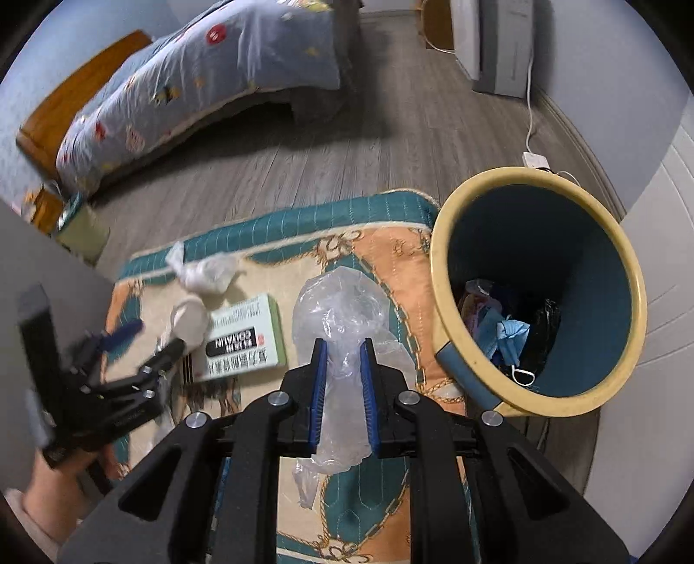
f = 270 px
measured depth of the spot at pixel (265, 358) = 225 millimetres.
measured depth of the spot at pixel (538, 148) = 550 millimetres.
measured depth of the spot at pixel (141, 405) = 130 millimetres.
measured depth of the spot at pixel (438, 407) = 73 millimetres.
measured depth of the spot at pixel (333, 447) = 119 millimetres.
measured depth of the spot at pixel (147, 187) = 926 millimetres.
